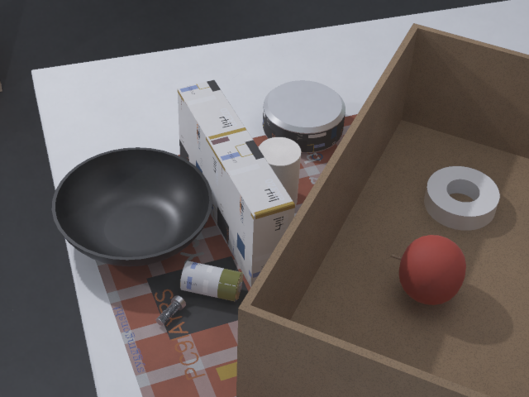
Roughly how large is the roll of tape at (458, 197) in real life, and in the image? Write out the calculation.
Actual size ≈ 6.8 cm
Edge pixels: (425, 189), (496, 207)
Size in the image = sqrt((496 - 425)^2 + (207 - 189)^2) = 73 px
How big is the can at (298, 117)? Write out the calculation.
Actual size ≈ 8.3 cm
Edge pixels: (263, 117), (344, 117)
Size in the image = 344 - 263 = 81 px
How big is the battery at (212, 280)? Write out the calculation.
Actual size ≈ 5.2 cm
Edge pixels: (182, 274), (240, 287)
Size in the image = sqrt((240 - 182)^2 + (287 - 274)^2) = 59 px
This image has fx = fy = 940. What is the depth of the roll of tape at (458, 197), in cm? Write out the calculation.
Distance = focal length * actual size / size in the image = 940 * 6.8 / 73 = 87.6 cm
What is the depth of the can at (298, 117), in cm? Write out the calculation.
Distance = focal length * actual size / size in the image = 940 * 8.3 / 81 = 96.3 cm
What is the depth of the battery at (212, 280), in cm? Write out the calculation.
Distance = focal length * actual size / size in the image = 940 * 5.2 / 59 = 82.8 cm
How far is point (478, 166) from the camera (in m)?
0.959
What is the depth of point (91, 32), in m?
2.284
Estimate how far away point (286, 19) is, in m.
2.353
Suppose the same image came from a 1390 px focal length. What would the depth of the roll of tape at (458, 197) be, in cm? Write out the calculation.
Distance = focal length * actual size / size in the image = 1390 * 6.8 / 73 = 129.5 cm
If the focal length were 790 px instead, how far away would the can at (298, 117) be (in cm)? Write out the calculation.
Distance = focal length * actual size / size in the image = 790 * 8.3 / 81 = 81.0 cm
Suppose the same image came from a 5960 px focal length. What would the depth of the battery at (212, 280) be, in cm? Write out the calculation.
Distance = focal length * actual size / size in the image = 5960 * 5.2 / 59 = 525.3 cm
